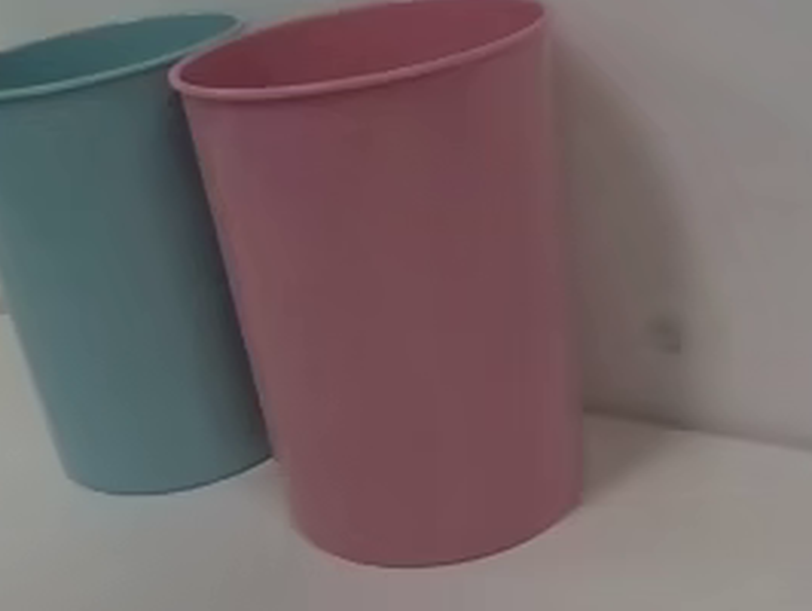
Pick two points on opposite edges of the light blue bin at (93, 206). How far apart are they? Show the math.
Real size ≈ 25.9 cm
Endpoints: (83, 32), (116, 489)
Size in pixels = √((116 - 83)² + (489 - 32)²) = 458 px
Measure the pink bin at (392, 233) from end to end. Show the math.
Real size ≈ 26.7 cm
Endpoints: (354, 6), (412, 562)
Size in pixels = √((412 - 354)² + (562 - 6)²) = 559 px
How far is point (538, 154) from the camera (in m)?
0.491
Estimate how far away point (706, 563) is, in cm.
50.1
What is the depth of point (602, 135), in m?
0.566
